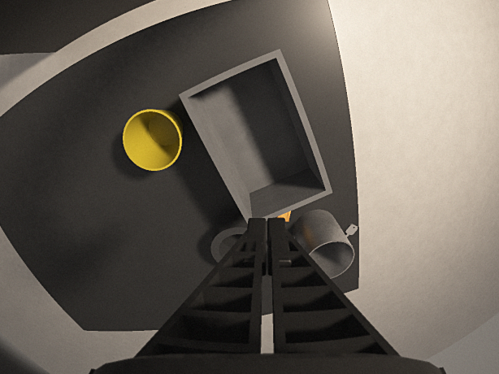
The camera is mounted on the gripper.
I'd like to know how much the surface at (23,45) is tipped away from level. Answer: About 90 degrees.
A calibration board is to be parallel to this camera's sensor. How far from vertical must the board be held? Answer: About 64 degrees.
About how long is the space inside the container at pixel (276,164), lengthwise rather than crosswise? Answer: About 20 centimetres.
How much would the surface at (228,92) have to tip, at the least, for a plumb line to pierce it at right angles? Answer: About 0 degrees.
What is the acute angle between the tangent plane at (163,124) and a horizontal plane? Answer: About 0 degrees.
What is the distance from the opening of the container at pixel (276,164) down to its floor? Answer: About 9 centimetres.
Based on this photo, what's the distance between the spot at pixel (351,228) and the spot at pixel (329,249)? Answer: About 7 centimetres.
